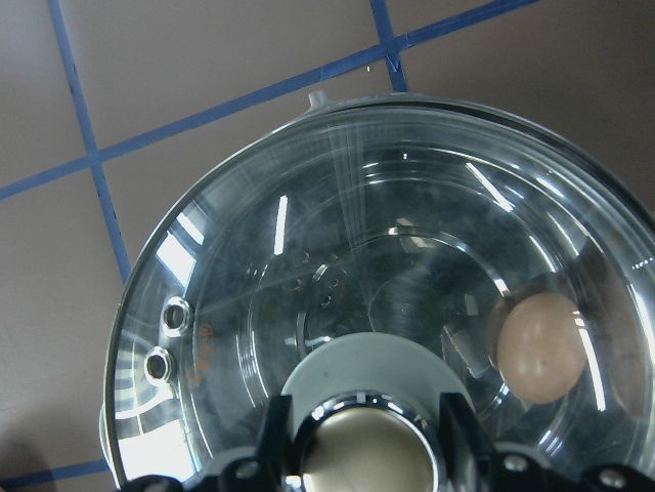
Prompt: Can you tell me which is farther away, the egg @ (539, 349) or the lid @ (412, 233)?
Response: the lid

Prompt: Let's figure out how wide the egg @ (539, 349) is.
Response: 4.4 cm

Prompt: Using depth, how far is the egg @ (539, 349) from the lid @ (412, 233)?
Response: 9.0 cm

